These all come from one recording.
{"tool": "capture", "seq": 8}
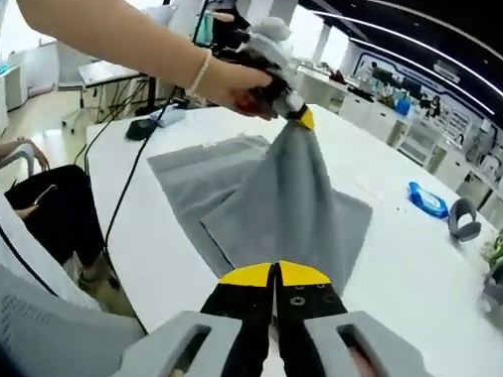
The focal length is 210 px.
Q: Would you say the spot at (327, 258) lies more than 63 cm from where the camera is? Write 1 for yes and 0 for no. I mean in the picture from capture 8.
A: 0
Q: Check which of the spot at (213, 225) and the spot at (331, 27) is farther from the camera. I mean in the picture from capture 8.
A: The spot at (331, 27).
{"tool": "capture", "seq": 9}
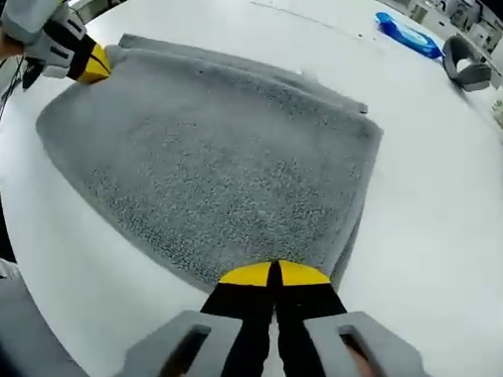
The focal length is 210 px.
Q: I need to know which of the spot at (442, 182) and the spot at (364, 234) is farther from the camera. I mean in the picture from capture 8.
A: The spot at (442, 182).
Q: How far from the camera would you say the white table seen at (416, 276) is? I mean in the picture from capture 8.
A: About 29.9 cm.
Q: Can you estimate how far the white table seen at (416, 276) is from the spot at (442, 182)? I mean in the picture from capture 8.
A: About 249.4 cm.
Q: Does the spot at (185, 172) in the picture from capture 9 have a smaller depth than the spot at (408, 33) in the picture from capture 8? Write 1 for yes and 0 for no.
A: 1
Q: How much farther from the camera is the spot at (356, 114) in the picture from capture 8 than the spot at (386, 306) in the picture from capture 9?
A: 232.4 cm.
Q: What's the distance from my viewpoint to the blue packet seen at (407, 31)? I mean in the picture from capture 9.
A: About 27.3 cm.
